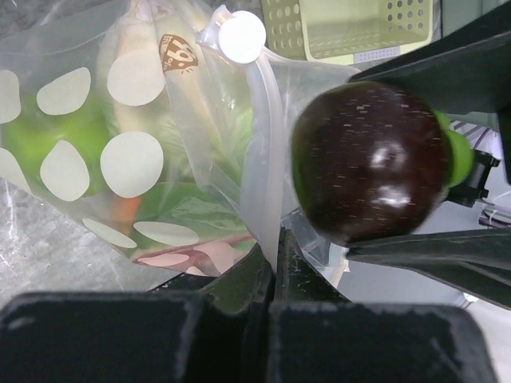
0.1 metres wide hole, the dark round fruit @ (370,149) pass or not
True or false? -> True
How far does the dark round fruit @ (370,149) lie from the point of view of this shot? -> Estimated at 108 millimetres.
